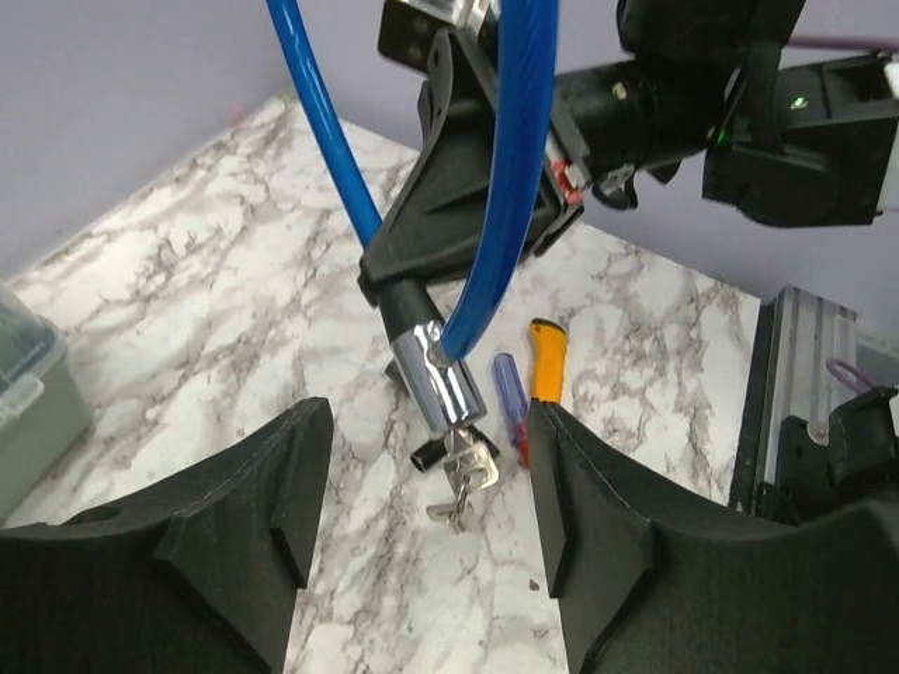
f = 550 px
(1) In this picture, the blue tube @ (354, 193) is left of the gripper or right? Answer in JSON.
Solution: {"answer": "left"}
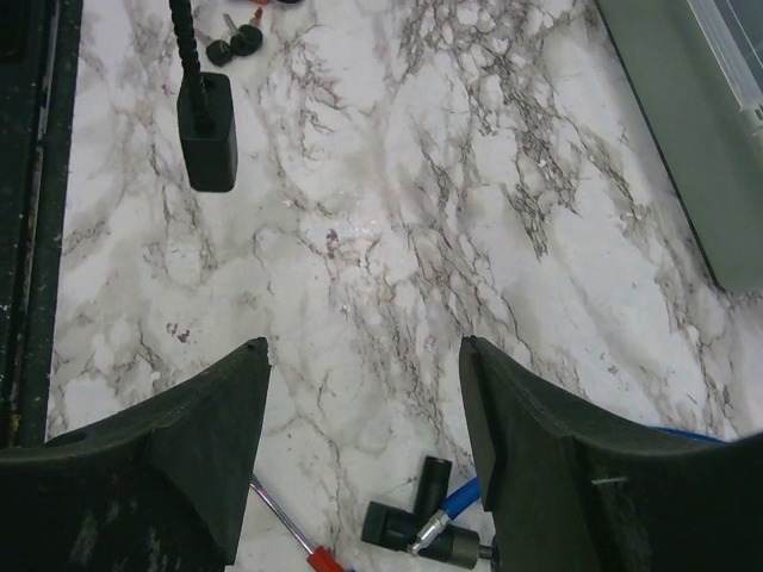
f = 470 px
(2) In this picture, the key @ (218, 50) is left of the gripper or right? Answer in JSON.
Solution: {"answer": "left"}
